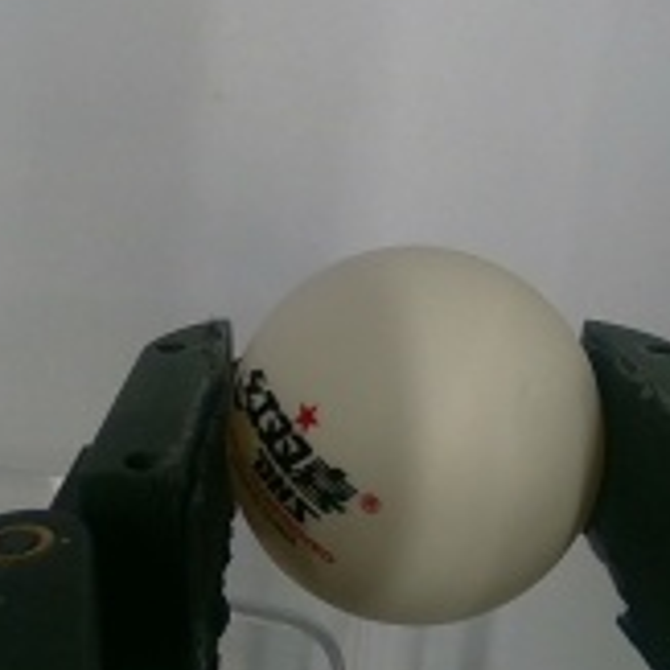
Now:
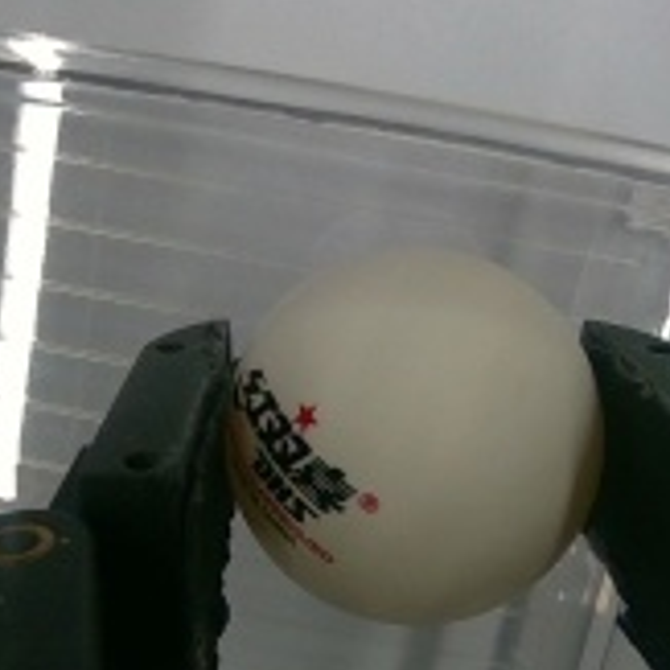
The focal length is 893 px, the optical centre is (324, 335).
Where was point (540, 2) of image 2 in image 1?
hidden
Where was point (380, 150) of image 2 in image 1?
hidden
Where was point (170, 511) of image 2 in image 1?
on the gripper
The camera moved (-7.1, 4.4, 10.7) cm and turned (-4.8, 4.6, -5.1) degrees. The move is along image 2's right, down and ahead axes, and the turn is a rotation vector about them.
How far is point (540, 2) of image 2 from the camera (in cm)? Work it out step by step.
Match in image 1: hidden, so can't triangulate
Estimated depth ≈ 13.3 cm
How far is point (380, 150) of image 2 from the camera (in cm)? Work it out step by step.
Match in image 1: hidden, so can't triangulate
Estimated depth ≈ 13.9 cm
